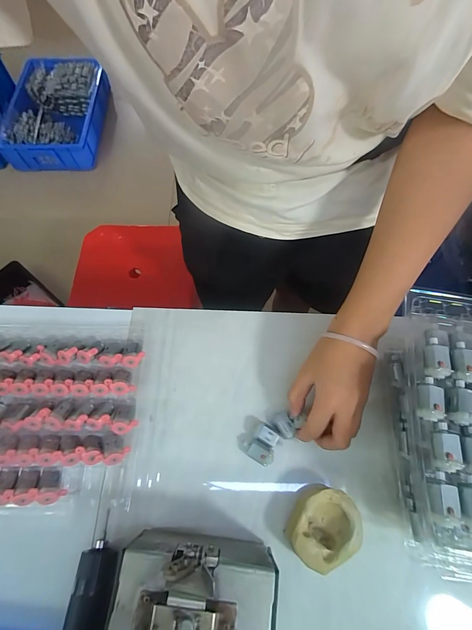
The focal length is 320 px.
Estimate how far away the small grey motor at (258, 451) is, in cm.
35.0
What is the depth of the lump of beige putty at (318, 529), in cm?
31.7
